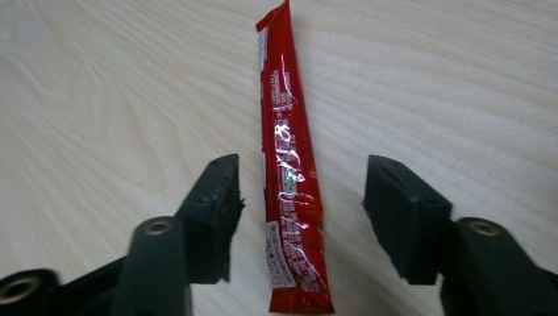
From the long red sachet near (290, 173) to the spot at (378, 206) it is 3.7 centimetres.
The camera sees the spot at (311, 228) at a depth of 10.3 centimetres.
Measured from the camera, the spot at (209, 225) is 6.8 centimetres away.
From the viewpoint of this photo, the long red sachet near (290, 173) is 11.2 centimetres away.
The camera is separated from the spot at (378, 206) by 8.7 centimetres.
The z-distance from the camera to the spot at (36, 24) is 22.4 centimetres.
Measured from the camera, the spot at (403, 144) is 12.4 centimetres away.
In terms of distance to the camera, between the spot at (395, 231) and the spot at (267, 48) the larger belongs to the spot at (267, 48).
